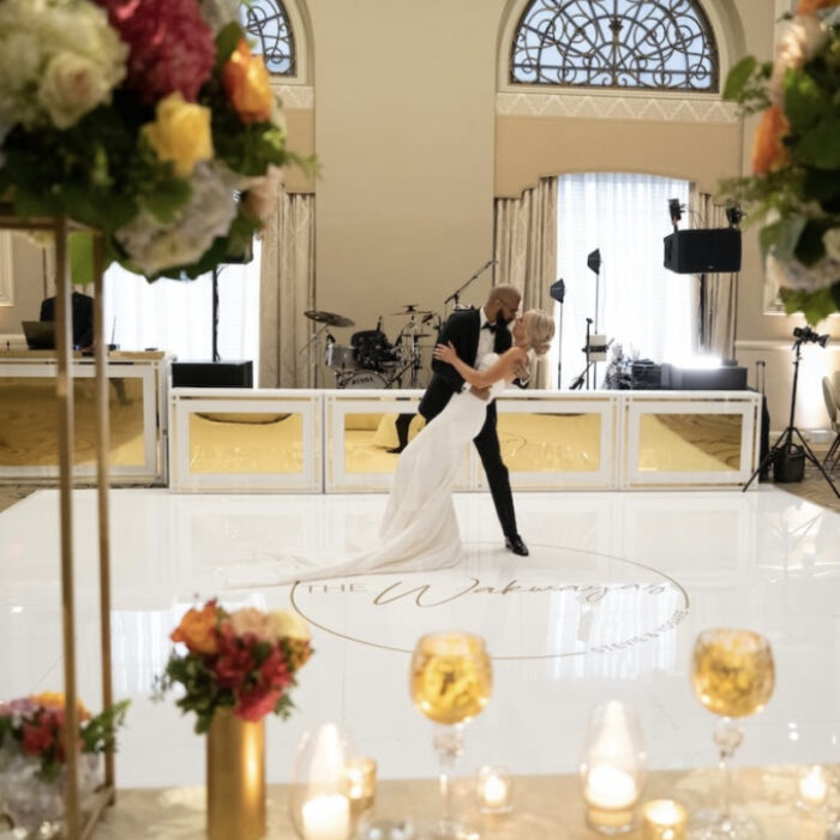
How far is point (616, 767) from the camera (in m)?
1.286
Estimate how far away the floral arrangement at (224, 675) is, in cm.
129.5
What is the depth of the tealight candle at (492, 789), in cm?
131.8
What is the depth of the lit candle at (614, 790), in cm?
127.4
